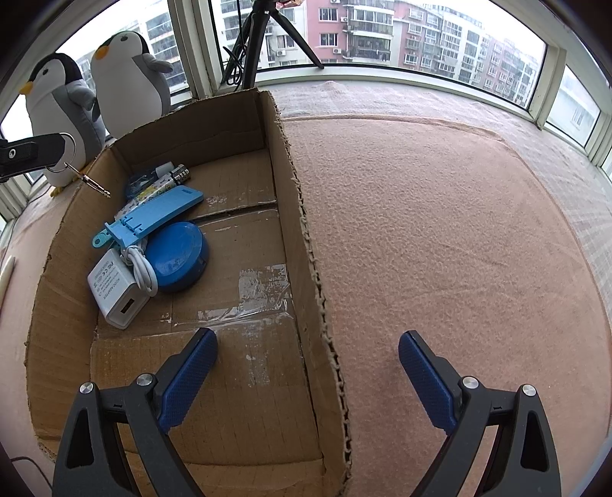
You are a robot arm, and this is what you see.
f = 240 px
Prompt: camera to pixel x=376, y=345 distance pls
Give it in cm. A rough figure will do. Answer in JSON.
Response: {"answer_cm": 12}

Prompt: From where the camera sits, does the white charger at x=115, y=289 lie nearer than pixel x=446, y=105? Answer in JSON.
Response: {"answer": true}

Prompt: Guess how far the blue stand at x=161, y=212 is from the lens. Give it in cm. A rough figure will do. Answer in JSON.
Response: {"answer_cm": 14}

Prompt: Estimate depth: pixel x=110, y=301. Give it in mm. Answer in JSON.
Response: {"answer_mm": 109}

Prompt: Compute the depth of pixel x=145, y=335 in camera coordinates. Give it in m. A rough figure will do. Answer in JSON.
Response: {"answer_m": 0.12}

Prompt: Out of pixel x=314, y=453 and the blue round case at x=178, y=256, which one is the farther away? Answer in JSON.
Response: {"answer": "blue round case at x=178, y=256"}

